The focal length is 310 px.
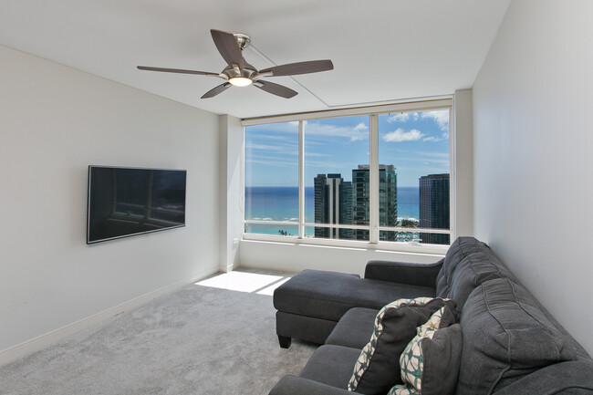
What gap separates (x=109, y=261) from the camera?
337cm

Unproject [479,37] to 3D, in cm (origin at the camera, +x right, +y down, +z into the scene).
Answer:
(141, -123, 242)

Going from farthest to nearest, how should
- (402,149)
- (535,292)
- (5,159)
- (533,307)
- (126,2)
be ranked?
(402,149) > (5,159) > (126,2) > (535,292) > (533,307)

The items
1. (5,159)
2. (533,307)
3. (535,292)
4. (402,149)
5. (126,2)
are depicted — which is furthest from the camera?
(402,149)

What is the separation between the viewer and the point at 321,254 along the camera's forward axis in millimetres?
4816

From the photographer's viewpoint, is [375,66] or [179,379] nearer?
[179,379]

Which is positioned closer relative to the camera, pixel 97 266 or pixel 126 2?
pixel 126 2

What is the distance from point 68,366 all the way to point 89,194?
150cm

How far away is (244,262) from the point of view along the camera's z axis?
536 centimetres

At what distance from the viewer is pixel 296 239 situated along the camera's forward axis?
5.19m

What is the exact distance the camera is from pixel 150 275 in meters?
3.86

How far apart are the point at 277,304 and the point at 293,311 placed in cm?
15

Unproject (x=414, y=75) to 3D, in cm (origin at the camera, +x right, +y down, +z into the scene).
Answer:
(122, -126, 325)

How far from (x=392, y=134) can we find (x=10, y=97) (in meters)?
4.25

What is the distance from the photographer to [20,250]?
2.64 meters

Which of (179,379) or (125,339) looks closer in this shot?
(179,379)

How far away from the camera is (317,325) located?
8.27 feet

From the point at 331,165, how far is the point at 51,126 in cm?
352

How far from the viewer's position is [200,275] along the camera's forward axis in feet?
15.4

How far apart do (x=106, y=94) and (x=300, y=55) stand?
2.11 m

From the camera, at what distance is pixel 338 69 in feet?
10.1

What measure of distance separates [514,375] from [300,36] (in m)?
2.38

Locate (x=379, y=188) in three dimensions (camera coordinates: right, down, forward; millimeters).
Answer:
(1228, -136, 4680)
